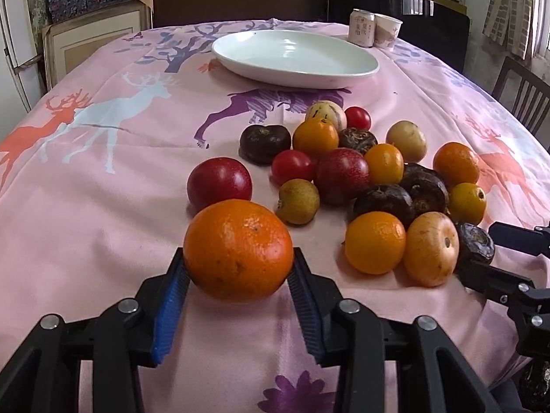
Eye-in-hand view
### For the paper cup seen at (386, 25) to have a larger x coordinate than the large orange seen at (237, 249), which way must the x-axis increase across the image: right or left?
Right

### To stop the large orange seen at (237, 249) from being pushed sideways into the paper cup, which side of the large orange seen at (237, 249) should a stopper go on, right or left, as the camera sees it?
Right

### A robot reported the large orange seen at (237, 249) as the more distant object compared with the paper cup. Was that report accurate?
No

